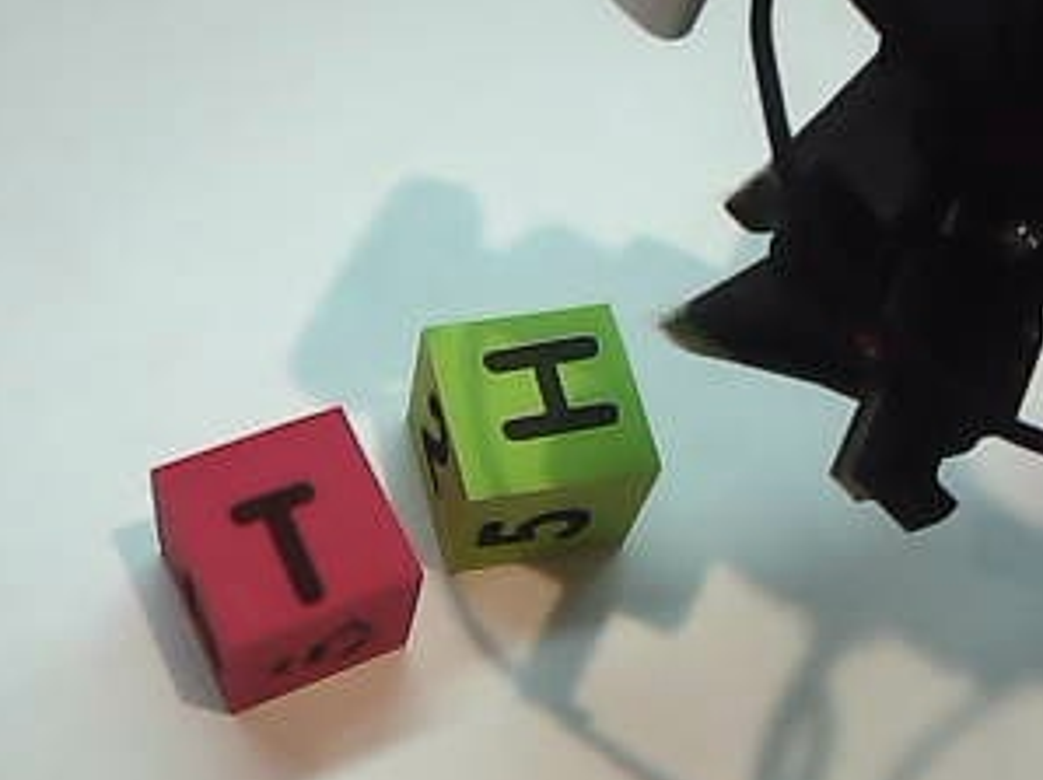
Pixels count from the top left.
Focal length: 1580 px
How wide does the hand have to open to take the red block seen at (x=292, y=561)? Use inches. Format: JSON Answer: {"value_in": 2.1}
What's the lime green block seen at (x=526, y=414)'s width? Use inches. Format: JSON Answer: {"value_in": 2.4}
